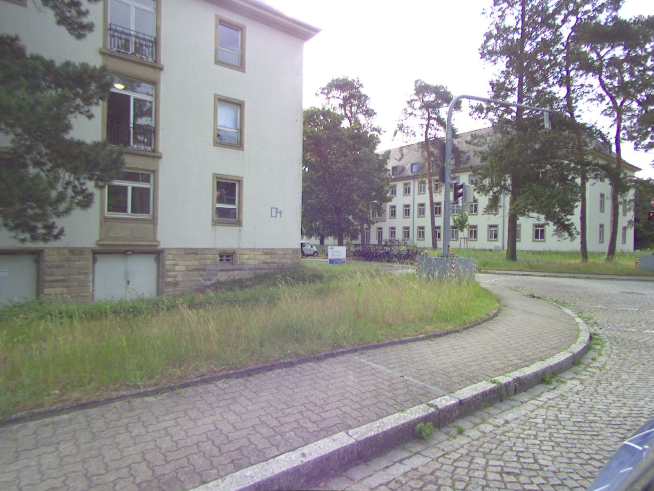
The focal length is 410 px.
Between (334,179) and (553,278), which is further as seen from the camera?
(334,179)

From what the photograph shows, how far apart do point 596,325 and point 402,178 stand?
6010cm

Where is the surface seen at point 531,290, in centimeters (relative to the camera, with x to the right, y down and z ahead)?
(673, 143, 1370)

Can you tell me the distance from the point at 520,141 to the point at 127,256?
22203mm

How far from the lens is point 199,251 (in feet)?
57.6

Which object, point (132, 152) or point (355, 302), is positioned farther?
point (132, 152)

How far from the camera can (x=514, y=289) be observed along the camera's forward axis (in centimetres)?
1355

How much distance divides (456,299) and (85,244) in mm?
13334

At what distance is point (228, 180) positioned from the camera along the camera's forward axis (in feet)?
60.8

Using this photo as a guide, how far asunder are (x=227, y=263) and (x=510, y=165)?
17.8 m

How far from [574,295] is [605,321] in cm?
453

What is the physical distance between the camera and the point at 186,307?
7.48 metres

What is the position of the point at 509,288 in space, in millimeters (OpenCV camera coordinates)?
(6160, 1392, 14035)

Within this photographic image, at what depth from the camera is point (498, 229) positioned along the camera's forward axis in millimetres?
54628

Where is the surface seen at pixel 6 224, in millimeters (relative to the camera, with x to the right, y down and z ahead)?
(-7642, -472, 9376)

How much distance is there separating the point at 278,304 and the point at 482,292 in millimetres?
6101

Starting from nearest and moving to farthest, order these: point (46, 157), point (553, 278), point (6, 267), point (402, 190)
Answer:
point (46, 157) < point (6, 267) < point (553, 278) < point (402, 190)

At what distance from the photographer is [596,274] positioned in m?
21.2

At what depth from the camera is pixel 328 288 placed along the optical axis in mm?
9753

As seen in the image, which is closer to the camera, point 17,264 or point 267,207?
point 17,264

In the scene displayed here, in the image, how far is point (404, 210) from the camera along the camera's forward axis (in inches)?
2636

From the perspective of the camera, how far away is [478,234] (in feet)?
186

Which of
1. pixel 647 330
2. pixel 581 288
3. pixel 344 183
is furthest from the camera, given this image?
pixel 344 183
